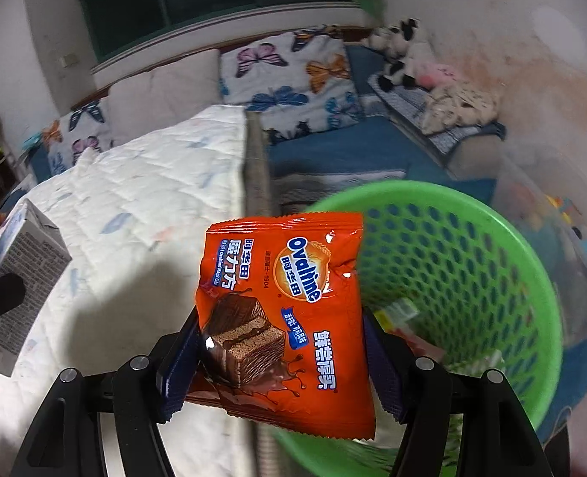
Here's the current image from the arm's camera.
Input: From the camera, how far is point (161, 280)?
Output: approximately 8.1 inches
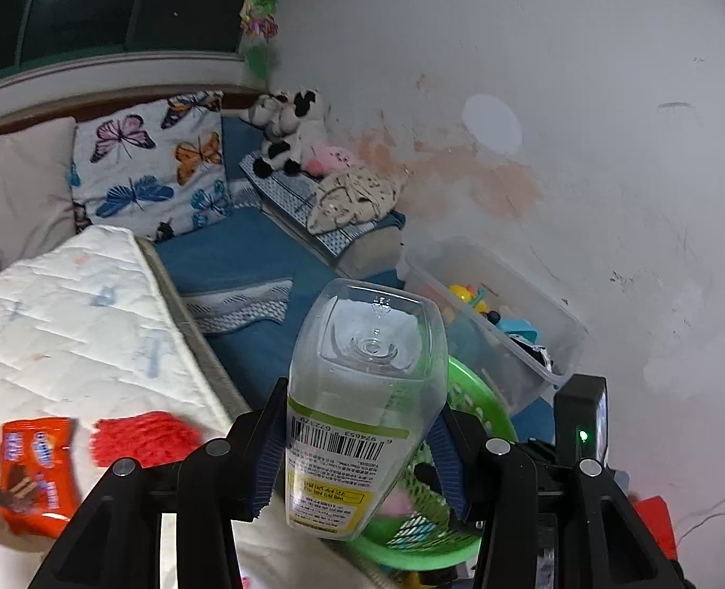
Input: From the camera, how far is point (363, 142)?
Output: approximately 43.0 inches
